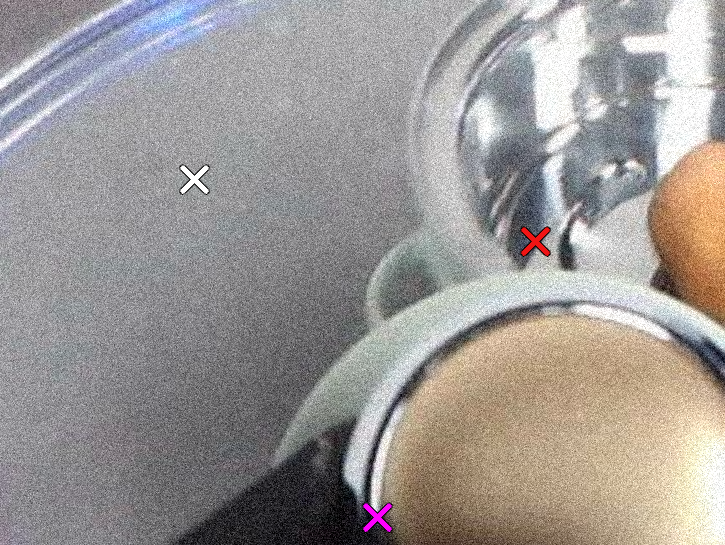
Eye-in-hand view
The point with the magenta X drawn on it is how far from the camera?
Close to 10.9 cm.
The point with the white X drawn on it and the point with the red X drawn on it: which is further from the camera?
It's the point with the white X drawn on it.
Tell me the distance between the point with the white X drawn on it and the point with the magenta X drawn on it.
Close to 53.2 cm.
